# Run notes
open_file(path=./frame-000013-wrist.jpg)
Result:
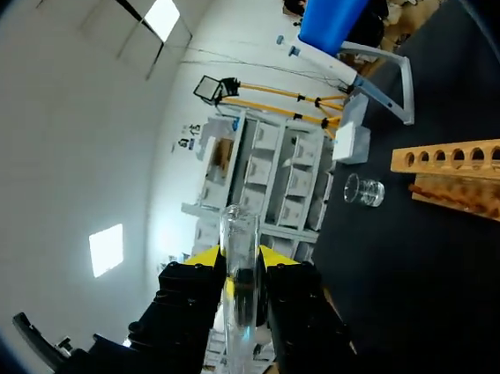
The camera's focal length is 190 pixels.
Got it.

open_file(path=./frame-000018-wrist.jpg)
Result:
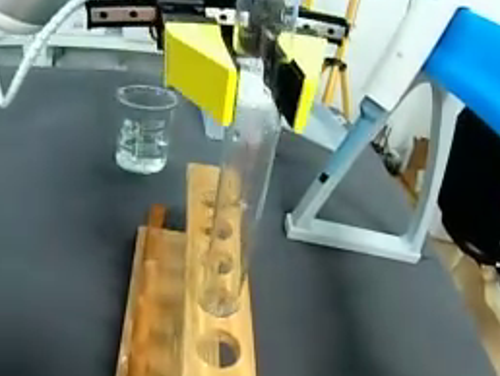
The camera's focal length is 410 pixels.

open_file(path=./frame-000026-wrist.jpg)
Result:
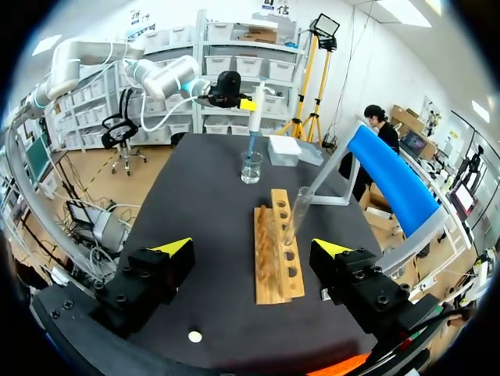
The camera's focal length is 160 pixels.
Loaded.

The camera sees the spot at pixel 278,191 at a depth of 0.38 m.
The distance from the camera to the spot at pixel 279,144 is 0.61 m.
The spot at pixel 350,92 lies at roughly 2.00 m from the camera.
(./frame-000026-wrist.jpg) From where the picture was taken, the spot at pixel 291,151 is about 0.57 m away.
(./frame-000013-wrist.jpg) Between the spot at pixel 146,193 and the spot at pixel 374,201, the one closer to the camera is the spot at pixel 374,201.
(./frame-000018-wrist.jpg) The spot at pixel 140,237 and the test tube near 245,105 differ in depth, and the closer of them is the test tube near 245,105.
